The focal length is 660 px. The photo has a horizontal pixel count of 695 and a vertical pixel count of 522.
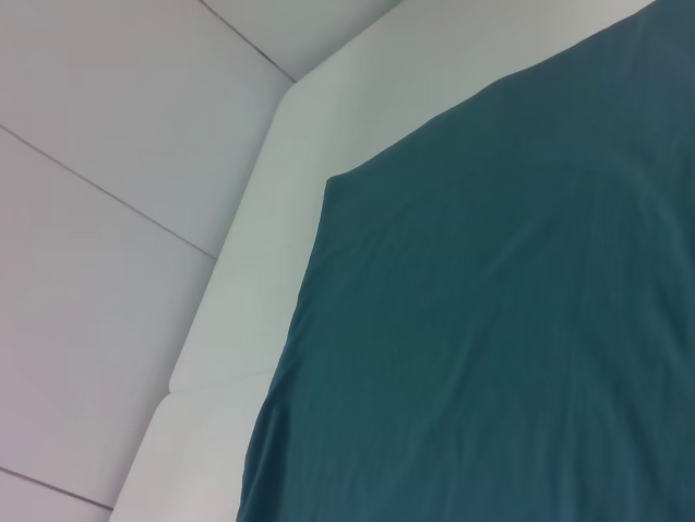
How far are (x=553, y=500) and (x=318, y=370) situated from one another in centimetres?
29.9

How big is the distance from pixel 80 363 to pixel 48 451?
115 millimetres

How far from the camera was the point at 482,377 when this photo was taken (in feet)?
1.550

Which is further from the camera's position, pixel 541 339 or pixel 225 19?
pixel 225 19

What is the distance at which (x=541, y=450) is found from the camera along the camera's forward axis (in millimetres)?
404

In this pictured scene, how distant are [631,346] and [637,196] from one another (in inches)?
4.59

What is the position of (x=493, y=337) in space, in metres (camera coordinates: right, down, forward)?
(0.107, 0.057, 0.485)

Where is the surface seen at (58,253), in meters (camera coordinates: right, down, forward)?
(-0.388, -0.009, 0.900)

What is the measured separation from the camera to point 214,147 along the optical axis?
1095mm

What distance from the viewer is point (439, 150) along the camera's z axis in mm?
690

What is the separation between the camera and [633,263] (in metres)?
0.428

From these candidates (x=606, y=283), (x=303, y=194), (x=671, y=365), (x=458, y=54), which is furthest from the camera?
(x=303, y=194)

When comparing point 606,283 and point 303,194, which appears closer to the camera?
point 606,283

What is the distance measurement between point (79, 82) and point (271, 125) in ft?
1.079

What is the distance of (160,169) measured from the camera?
102.5 centimetres

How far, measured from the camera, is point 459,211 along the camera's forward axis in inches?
23.74

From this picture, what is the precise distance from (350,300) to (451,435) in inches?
8.85

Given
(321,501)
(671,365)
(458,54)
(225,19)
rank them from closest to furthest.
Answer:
(671,365), (321,501), (458,54), (225,19)

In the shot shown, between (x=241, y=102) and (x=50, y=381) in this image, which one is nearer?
(x=50, y=381)

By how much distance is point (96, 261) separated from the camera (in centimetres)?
93.1

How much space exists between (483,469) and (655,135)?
263 millimetres

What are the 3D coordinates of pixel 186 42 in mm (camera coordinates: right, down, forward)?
(-265, -359, 1098)

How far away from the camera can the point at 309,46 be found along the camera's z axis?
1.144m
